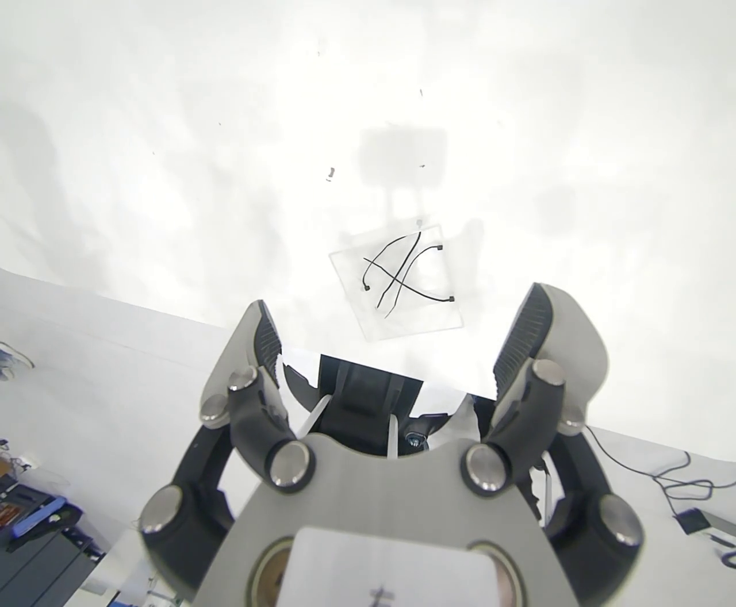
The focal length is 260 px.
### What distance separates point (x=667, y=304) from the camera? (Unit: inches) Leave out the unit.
9

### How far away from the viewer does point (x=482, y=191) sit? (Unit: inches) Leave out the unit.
8

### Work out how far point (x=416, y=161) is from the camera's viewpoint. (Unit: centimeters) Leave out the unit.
20

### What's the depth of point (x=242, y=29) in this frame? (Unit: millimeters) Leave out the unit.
183

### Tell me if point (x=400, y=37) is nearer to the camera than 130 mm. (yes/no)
No.

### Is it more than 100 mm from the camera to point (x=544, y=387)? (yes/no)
No.

